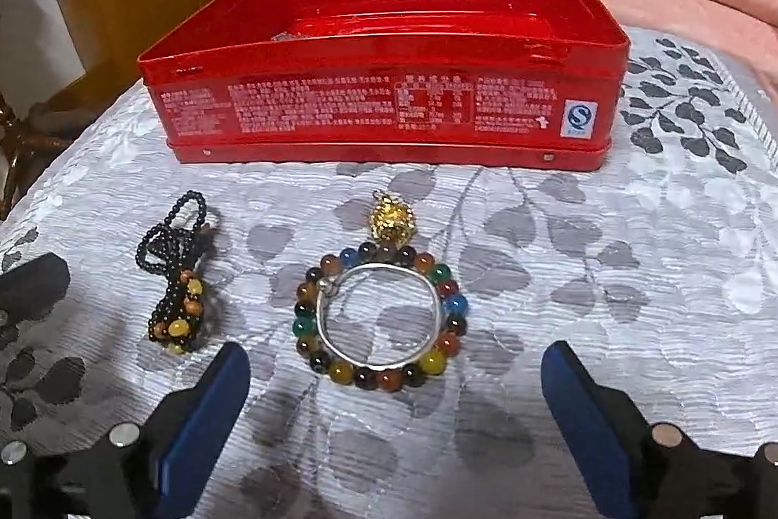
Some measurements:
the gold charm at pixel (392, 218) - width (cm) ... 1.9
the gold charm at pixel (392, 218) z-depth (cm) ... 18.0
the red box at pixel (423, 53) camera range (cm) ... 16.7
